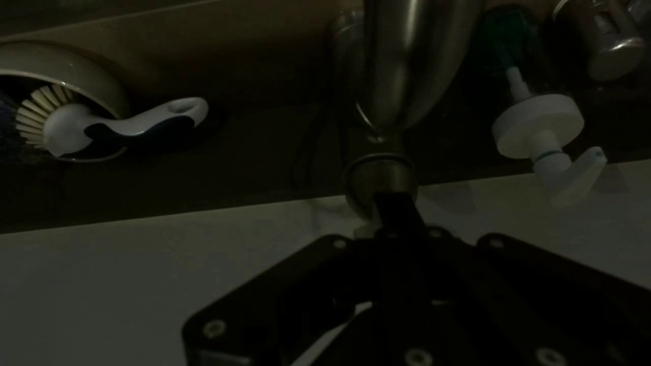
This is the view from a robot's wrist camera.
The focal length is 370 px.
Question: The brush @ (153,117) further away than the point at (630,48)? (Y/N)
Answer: Y

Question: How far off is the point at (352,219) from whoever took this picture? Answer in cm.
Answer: 37.5 cm

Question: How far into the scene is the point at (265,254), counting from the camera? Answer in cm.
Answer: 37.2 cm

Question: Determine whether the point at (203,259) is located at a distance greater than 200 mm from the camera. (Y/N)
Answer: Y

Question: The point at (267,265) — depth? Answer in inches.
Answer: 14.4 in

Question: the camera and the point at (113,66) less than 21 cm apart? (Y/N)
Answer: N

